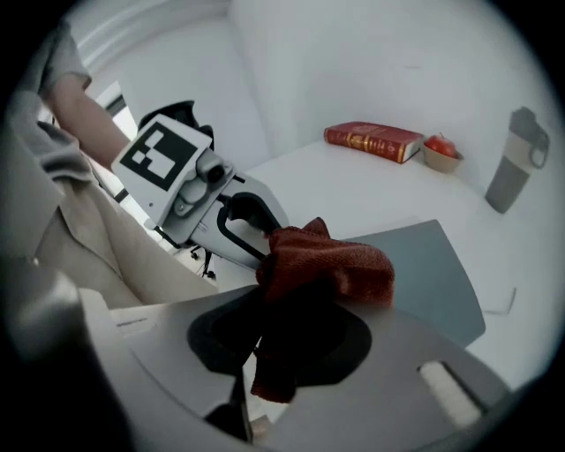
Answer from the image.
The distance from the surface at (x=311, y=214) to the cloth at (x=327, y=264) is 13.8 centimetres.
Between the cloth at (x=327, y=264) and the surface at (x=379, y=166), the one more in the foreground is the cloth at (x=327, y=264).
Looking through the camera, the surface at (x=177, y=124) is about 8.9 centimetres away.
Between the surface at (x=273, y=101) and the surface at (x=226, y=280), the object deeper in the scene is the surface at (x=273, y=101).
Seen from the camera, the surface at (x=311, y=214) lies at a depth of 21.3 centimetres.
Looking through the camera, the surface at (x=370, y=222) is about 17.1 centimetres away.
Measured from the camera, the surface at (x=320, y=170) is 30.3 centimetres away.
